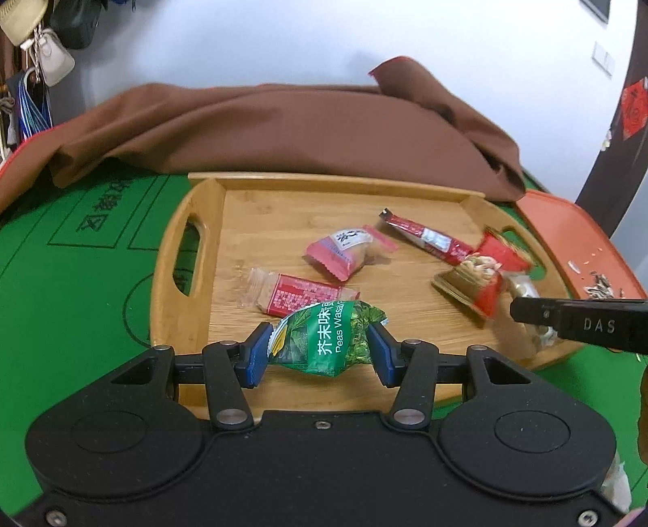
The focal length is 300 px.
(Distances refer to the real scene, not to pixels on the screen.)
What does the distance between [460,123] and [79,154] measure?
2.015 ft

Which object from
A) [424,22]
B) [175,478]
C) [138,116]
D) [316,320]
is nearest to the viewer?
[175,478]

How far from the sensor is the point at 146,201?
0.961 feet

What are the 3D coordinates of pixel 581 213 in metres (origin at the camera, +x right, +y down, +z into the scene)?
(0.564, -0.093, 0.475)

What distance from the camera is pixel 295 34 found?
652mm

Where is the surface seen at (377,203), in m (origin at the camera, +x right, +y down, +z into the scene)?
(0.061, -0.059, 0.332)

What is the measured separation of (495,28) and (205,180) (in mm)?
965

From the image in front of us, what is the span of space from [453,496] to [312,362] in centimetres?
10.9

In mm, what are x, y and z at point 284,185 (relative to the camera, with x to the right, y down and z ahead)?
(-41, -76, 316)

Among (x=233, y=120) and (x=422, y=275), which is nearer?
(x=422, y=275)

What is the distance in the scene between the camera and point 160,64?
2.129ft

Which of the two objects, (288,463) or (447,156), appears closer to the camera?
(288,463)

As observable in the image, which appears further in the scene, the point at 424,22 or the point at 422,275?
the point at 424,22

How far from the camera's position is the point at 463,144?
444 mm

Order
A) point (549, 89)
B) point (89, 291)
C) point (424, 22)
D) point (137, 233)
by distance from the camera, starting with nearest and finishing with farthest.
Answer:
point (89, 291) < point (137, 233) < point (424, 22) < point (549, 89)

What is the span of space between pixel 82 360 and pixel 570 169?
1574 millimetres

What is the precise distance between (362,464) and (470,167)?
1.507 feet

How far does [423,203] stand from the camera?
0.351 meters

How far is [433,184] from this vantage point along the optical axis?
373 mm

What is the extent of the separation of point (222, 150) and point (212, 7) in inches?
24.39

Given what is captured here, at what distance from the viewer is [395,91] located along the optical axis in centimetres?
56.5

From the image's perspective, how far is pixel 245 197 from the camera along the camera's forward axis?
0.304m

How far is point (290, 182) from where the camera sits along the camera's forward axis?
316 mm
